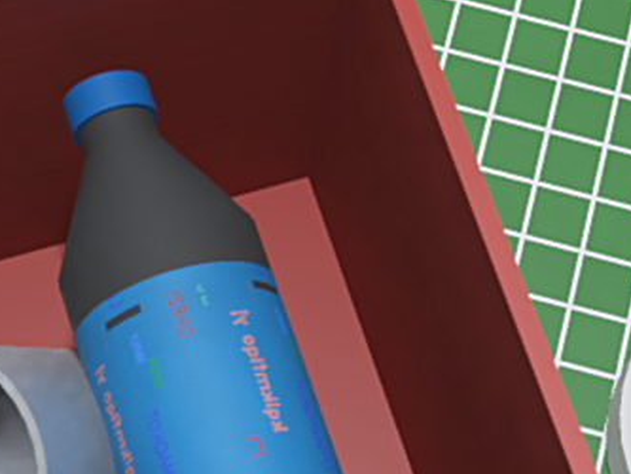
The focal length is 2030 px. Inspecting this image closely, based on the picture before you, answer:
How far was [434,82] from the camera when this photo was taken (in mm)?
638

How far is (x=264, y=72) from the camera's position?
0.755 m

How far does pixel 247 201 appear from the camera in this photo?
855mm

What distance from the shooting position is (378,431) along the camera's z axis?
2.692 feet

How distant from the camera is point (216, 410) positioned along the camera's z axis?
60.9cm

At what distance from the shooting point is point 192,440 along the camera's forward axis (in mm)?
607

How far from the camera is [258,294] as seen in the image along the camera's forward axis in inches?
25.05
